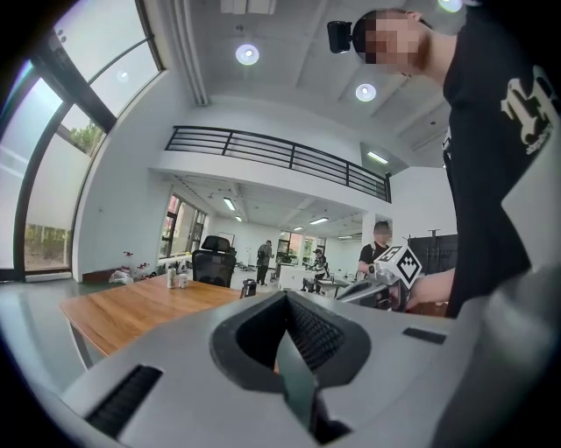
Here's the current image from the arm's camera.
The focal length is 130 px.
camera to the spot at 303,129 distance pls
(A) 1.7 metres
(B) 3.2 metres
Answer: B
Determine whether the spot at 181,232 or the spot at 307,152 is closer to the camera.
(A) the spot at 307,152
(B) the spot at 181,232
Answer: A
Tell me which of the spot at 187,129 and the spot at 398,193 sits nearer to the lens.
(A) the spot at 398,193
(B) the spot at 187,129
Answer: B
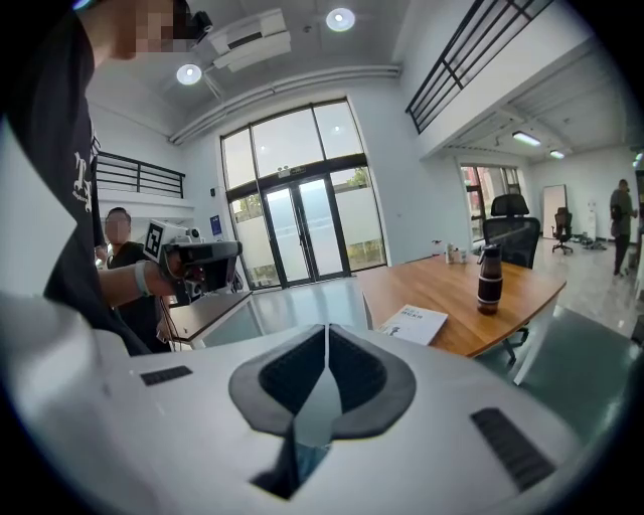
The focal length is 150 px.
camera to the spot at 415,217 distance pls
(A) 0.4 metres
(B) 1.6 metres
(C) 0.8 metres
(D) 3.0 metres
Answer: D
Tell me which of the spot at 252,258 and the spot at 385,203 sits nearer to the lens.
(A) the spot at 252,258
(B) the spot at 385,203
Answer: B
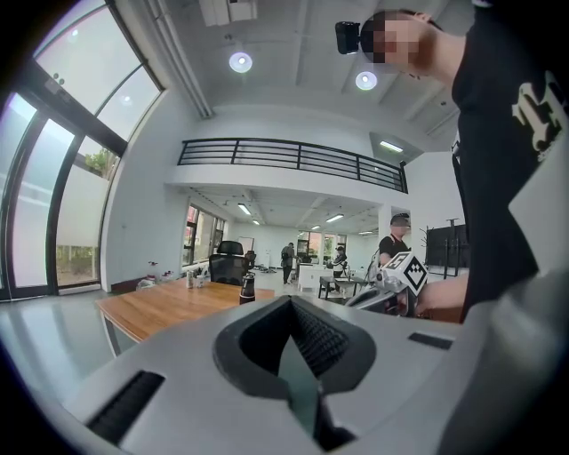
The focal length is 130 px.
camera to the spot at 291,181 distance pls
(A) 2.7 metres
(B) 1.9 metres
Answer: A
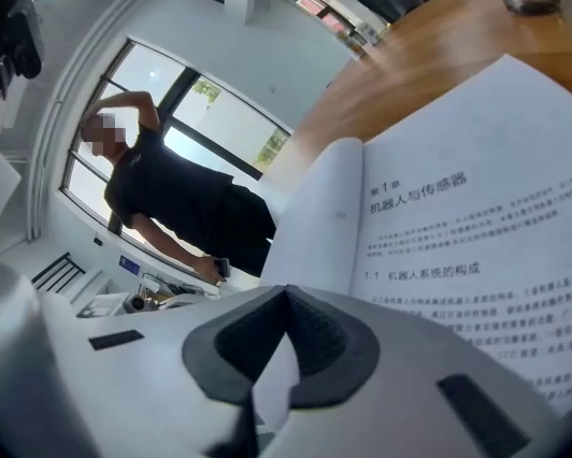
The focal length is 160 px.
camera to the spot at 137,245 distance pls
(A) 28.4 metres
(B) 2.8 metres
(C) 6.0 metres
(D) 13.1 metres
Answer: B
